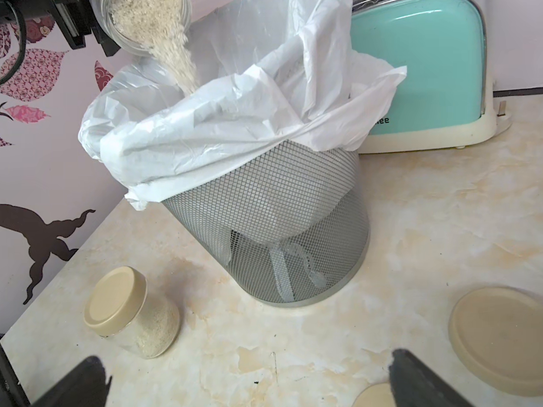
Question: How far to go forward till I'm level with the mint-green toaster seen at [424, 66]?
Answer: 344 mm from the fingertips.

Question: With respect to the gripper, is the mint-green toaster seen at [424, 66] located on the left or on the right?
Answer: Should be right.

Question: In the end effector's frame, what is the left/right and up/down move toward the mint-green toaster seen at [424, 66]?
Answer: It's 221 mm to the right and 68 mm up.

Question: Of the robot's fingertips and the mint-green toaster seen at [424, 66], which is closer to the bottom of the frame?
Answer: The robot's fingertips are closer to the bottom edge than the mint-green toaster seen at [424, 66].

